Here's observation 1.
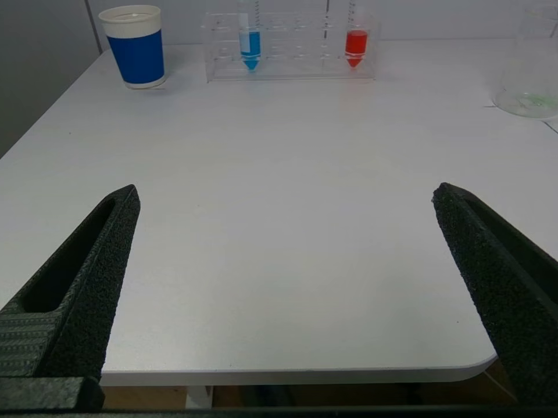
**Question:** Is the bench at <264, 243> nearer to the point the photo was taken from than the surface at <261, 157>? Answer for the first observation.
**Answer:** yes

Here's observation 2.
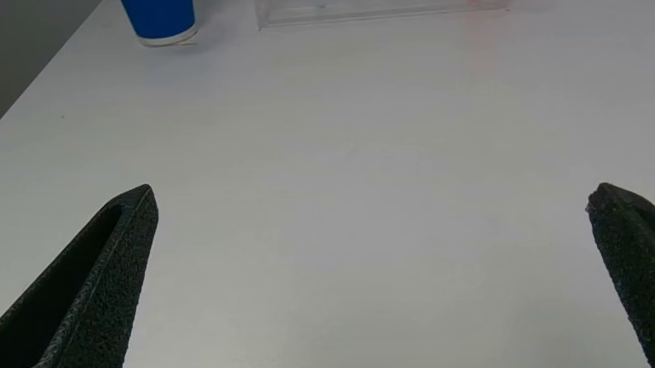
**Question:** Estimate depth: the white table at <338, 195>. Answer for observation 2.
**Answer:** Along the camera's viewing axis, the white table at <338, 195> is 33.7 centimetres out.

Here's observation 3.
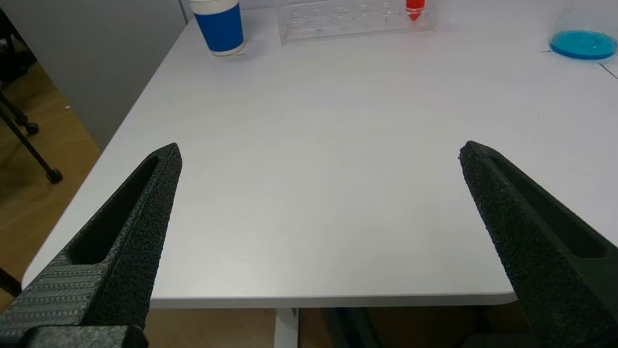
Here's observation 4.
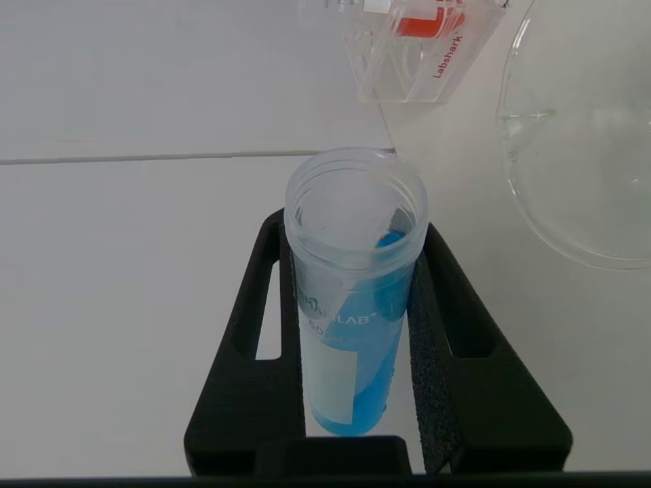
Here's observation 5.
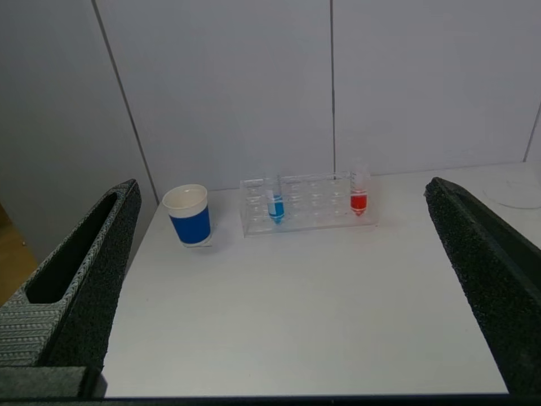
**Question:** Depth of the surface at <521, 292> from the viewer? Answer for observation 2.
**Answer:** From the lens, the surface at <521, 292> is about 26.4 centimetres away.

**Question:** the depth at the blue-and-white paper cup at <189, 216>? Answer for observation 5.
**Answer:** From where the picture was taken, the blue-and-white paper cup at <189, 216> is about 62.1 centimetres away.

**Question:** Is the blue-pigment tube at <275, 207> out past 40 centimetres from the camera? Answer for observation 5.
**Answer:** yes

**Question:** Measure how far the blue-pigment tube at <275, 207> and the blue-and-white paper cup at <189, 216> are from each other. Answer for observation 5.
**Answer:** Taking depth into account, the blue-pigment tube at <275, 207> and the blue-and-white paper cup at <189, 216> are 15.4 centimetres apart.

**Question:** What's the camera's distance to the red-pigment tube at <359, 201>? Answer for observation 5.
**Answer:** The red-pigment tube at <359, 201> appears at a camera distance of 63.7 centimetres.

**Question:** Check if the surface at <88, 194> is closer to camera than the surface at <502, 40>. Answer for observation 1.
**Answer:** yes

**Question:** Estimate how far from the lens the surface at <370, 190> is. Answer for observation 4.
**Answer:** The distance between the camera and the surface at <370, 190> comes out to 12.6 centimetres.

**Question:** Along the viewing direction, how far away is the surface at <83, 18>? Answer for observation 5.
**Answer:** From the lens, the surface at <83, 18> is about 63.8 centimetres away.

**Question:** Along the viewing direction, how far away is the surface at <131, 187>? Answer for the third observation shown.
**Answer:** The range from the camera to the surface at <131, 187> is 9.5 centimetres.

